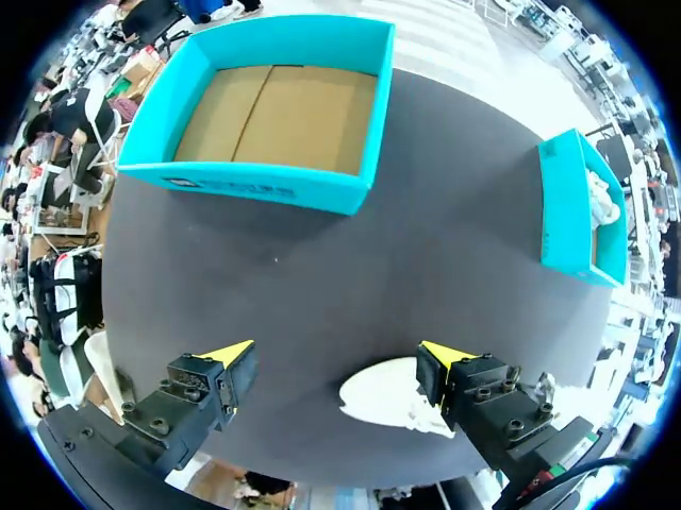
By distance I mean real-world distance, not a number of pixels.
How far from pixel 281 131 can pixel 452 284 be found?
377mm

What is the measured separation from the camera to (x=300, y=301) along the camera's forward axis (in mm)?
332

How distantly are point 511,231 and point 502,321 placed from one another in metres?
0.17

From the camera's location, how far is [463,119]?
32.5 centimetres

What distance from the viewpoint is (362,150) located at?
322mm

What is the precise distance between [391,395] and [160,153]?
0.55 metres

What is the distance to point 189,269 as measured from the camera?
329 mm

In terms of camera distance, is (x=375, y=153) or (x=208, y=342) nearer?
(x=375, y=153)

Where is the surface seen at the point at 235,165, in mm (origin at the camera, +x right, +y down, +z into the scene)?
(-99, -91, 187)

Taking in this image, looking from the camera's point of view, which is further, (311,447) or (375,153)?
(311,447)

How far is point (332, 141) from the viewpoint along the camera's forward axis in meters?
0.32

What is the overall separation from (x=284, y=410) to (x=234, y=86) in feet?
2.08

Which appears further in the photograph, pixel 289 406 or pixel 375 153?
pixel 289 406

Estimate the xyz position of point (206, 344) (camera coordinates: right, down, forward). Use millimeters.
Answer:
(-235, 152, 333)

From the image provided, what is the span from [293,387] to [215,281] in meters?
0.22

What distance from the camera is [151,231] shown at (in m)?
0.33

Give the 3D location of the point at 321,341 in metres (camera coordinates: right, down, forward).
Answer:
(-0.026, 0.127, 0.335)

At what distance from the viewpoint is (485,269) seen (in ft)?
1.10

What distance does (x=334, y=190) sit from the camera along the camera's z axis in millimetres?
217

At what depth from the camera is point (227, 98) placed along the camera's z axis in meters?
0.31

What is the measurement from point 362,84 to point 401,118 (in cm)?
9.9
